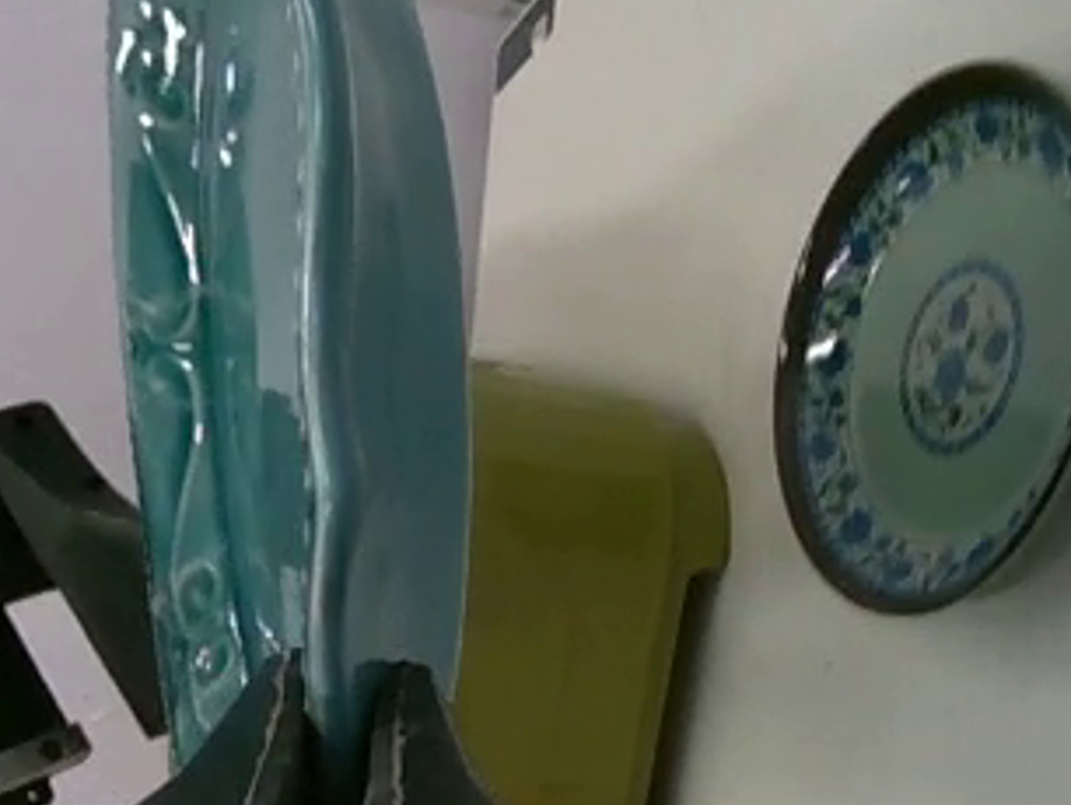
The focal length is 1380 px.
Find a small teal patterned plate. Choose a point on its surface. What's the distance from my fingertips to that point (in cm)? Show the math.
Where the fingertips would meet: at (348, 685), depth ≈ 14.9 cm
Small teal patterned plate: at (946, 334), depth ≈ 38.6 cm
Ahead = object depth − fingertip depth = 38.6 − 14.9 = 23.7 cm
Right of the fingertips ≈ 15.9 cm
Down from the fingertips ≈ -7.2 cm
Total distance = √(ahead² + right² + down²) = √(23.7² + 15.9² + (-7.2)²) = 29.4 cm
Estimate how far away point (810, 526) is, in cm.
42.4
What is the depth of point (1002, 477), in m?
0.354
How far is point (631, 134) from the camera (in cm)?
65.1
